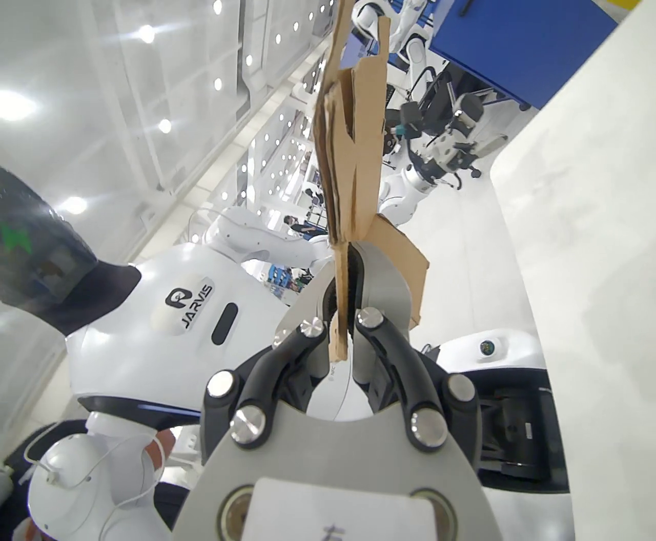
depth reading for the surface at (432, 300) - 1.7 m.
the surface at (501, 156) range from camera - 0.6 m.
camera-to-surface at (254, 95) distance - 5.6 m.
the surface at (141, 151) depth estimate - 3.9 m.
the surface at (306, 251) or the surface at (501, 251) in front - The surface at (306, 251).
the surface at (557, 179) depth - 0.4 m.
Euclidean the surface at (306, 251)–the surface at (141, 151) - 5.0 m.
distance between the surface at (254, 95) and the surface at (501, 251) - 6.4 m.
